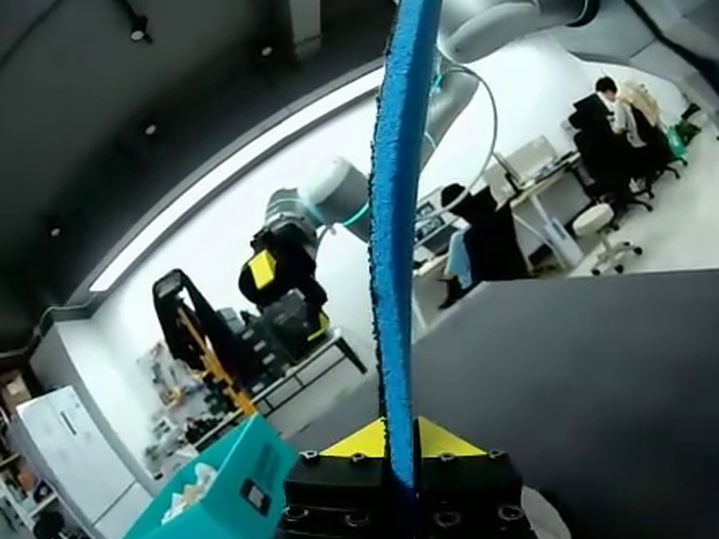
Input: Range to the insole located at (402, 180)?
Output: About 0.07 m.
Input: Check which of the spot at pixel (656, 369) and the spot at pixel (515, 162) is farther from the camera.
Output: The spot at pixel (515, 162).
Input: From the camera's point of view, which is nearer: the spot at pixel (685, 195) or the spot at pixel (330, 102)?
Output: The spot at pixel (685, 195).
Input: What depth does the camera see the spot at pixel (231, 111) at?
Output: About 2.92 m.
Input: Which lies at a shorter distance from the camera: the spot at pixel (273, 334) or the spot at pixel (209, 206)?
Output: The spot at pixel (273, 334).
Input: Estimate the true distance between the insole located at (402, 180) and the spot at pixel (330, 102).
Output: About 3.39 m.
Input: how far is the spot at pixel (515, 162) from the spot at pixel (685, 195) in real life
Output: About 1.86 m.
